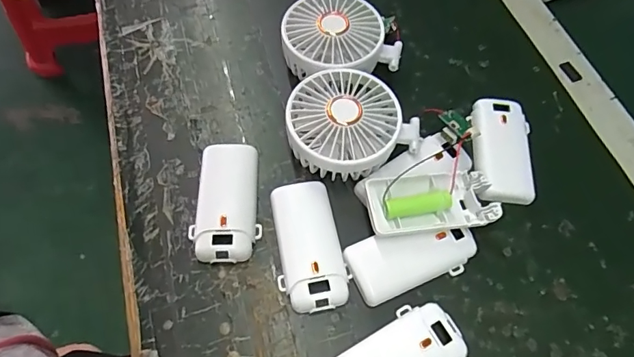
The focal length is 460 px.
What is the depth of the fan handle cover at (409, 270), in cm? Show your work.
Endpoints: (352, 277), (471, 232)
True size ≈ 9.1 cm
Size in the image = √((471 − 352)² + (277 − 232)²) = 127 px
Depth = focal length × true size ÷ size in the image = 460 × 9.1 ÷ 127 = 33.0 cm
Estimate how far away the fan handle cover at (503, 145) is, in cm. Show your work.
Endpoints: (498, 99), (508, 203)
True size ≈ 8.5 cm
Size in the image = √((508 − 498)² + (203 − 99)²) = 104 px
Depth = focal length × true size ÷ size in the image = 460 × 8.5 ÷ 104 = 37.6 cm
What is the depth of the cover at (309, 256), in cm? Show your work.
Endpoints: (296, 183), (319, 311)
True size ≈ 9.4 cm
Size in the image = √((319 − 296)² + (311 − 183)²) = 130 px
Depth = focal length × true size ÷ size in the image = 460 × 9.4 ÷ 130 = 33.3 cm
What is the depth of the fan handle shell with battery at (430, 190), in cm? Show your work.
Endpoints: (369, 217), (500, 203)
True size ≈ 9.8 cm
Size in the image = √((500 − 369)² + (217 − 203)²) = 132 px
Depth = focal length × true size ÷ size in the image = 460 × 9.8 ÷ 132 = 34.2 cm
